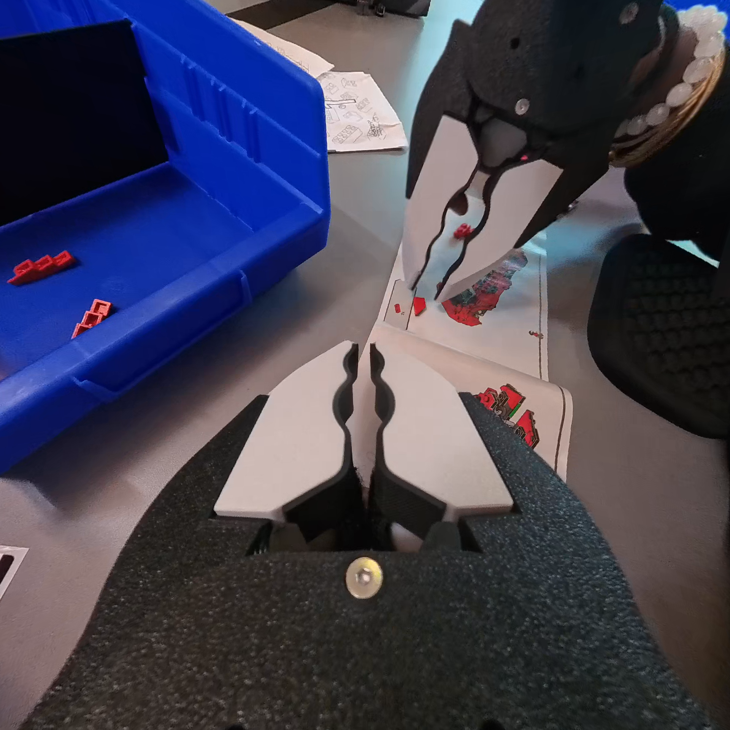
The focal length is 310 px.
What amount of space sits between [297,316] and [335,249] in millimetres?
66

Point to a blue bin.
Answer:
(276, 221)

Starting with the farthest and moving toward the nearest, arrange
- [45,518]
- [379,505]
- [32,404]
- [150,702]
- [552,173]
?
[552,173] > [45,518] > [32,404] > [379,505] > [150,702]

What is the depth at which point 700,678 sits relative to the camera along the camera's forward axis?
15.3 centimetres

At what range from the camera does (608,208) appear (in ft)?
1.07

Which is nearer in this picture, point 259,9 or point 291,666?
point 291,666

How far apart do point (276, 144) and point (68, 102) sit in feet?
0.40

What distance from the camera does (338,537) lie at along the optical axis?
14.7cm

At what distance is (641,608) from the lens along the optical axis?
0.16 meters

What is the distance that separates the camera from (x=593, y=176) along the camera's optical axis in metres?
0.15

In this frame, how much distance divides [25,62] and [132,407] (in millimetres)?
176

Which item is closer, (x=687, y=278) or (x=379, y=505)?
(x=379, y=505)

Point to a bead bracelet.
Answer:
(691, 79)

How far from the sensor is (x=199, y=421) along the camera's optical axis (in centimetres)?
16.1

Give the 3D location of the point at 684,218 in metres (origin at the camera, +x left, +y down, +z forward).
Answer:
(-0.252, -0.115, 0.241)

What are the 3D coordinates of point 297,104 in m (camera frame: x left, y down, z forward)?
(0.031, -0.119, 0.140)

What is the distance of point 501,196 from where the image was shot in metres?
0.16

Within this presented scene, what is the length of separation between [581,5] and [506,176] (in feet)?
0.20

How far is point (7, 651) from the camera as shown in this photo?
11.4cm

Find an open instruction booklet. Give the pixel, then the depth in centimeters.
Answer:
[494,316], 23.0 centimeters
